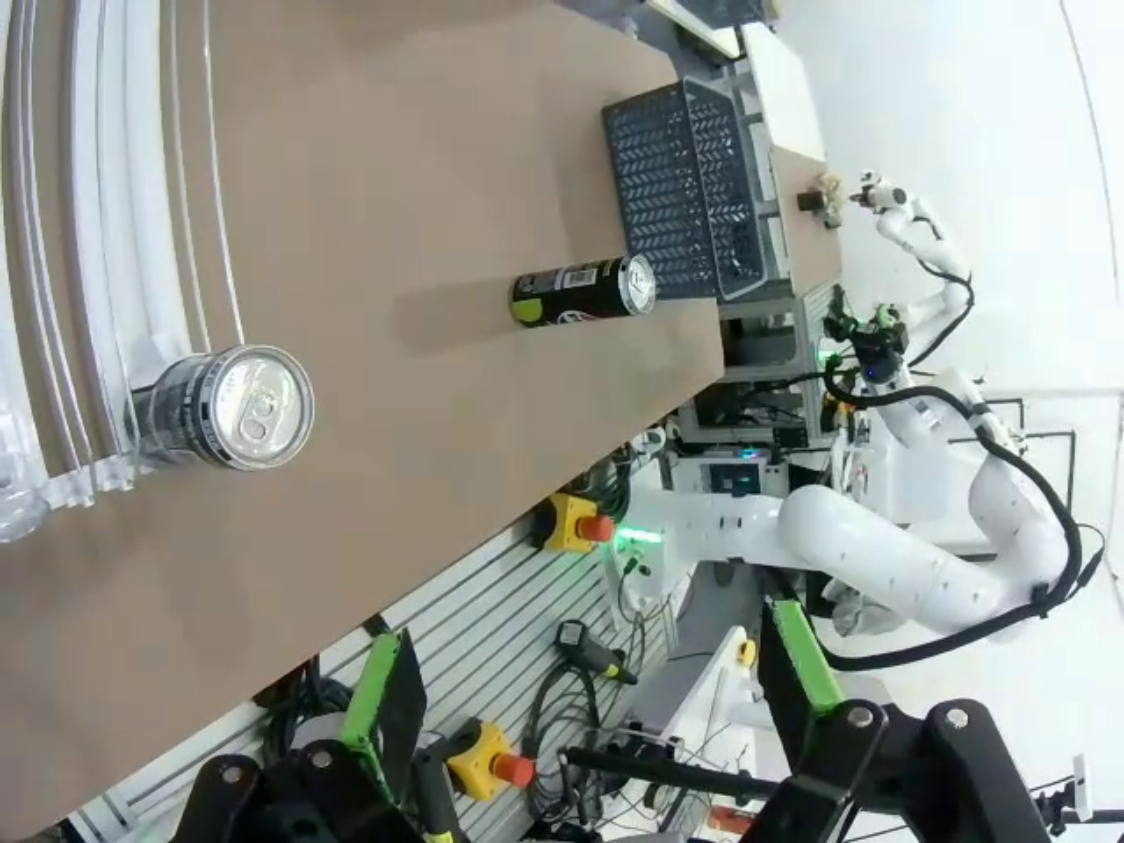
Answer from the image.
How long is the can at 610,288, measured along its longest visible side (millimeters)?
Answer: I make the can at 610,288 about 145 millimeters.
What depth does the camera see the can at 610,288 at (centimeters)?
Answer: The can at 610,288 sits about 57.3 centimeters away.
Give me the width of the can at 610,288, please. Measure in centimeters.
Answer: 5.6 centimeters wide.
